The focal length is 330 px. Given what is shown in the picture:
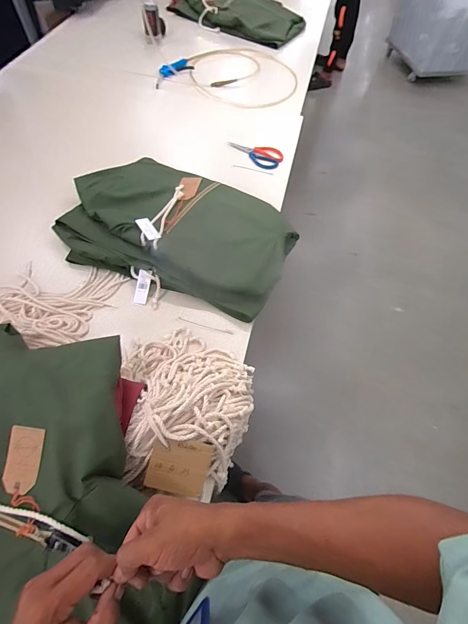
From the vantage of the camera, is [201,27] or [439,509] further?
[201,27]

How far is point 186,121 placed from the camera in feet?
4.146

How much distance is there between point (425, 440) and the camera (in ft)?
4.605

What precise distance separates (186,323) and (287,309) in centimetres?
100.1

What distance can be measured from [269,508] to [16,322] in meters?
0.679

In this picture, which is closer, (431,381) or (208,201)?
(208,201)

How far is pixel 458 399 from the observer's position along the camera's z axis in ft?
4.777

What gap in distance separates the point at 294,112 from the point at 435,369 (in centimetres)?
125.8

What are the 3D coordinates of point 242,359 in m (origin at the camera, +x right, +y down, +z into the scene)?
(0.019, 0.104, 0.720)

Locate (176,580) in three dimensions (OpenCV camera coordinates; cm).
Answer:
(-5.6, 26.2, 31.9)

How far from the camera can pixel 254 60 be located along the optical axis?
4.384 ft

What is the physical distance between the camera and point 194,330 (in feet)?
2.462

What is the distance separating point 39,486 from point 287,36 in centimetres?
190.9

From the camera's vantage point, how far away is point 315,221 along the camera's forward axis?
2004 mm

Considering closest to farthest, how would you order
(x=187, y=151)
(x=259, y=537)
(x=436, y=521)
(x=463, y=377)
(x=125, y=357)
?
(x=436, y=521), (x=259, y=537), (x=125, y=357), (x=187, y=151), (x=463, y=377)

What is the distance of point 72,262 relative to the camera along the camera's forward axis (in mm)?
817

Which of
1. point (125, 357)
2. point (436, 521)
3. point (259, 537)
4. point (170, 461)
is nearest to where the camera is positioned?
point (436, 521)

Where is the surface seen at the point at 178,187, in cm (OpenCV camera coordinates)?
(-14.7, -33.1, 86.9)

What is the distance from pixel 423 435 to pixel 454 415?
173 mm

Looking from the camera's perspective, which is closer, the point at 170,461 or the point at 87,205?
the point at 170,461

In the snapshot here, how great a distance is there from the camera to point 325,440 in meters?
1.465

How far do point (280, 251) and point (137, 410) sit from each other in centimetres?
49.1

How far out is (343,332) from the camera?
1.693m
